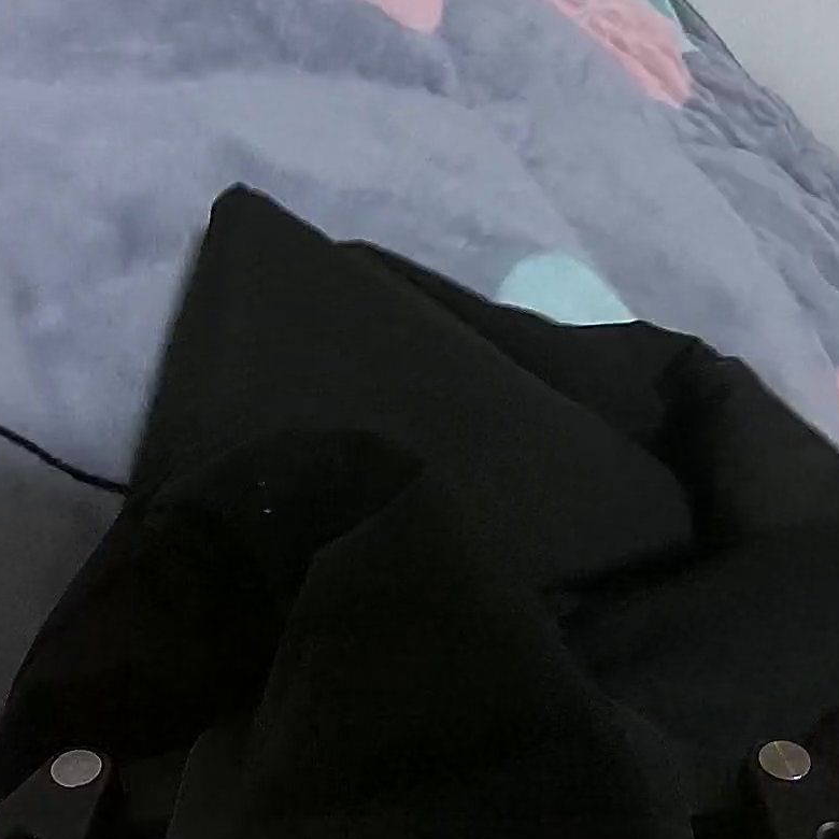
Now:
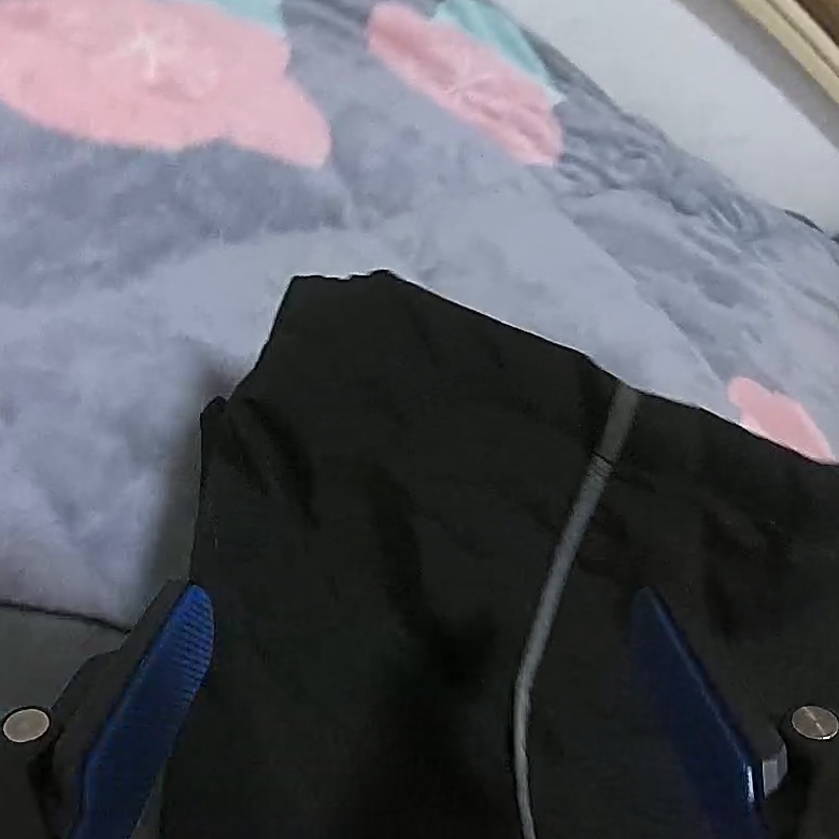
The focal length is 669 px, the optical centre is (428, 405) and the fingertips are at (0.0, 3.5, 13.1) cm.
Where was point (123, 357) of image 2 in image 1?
[142, 142]
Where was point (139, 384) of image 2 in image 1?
[153, 173]
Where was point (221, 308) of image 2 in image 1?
[278, 121]
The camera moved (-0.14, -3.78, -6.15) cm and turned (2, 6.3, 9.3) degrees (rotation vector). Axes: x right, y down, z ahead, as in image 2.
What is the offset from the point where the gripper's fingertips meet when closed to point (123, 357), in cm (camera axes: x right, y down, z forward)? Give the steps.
Match in image 1: (142, 142)
Lens distortion: too large to triangulate
Estimated depth ≈ 23.3 cm
Right of the camera ≈ -11.5 cm
Down from the camera ≈ -1.8 cm
From the fingertips = (right, down, depth) - fingertips = (-11.5, -1.8, 23.3) - (0.0, 3.5, 13.1) = (-11.5, -5.3, 10.2) cm
Between the fingers? no
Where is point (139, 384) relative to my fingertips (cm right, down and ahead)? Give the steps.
Match in image 1: (153, 173)
Lens distortion: too large to triangulate
Estimated depth ≈ 23.0 cm
Right of the camera ≈ -10.7 cm
Down from the camera ≈ -0.8 cm
From the fingertips = (right, down, depth) - fingertips = (-10.7, -0.8, 23.0) - (0.0, 3.5, 13.1) = (-10.7, -4.3, 9.9) cm
Between the fingers? no
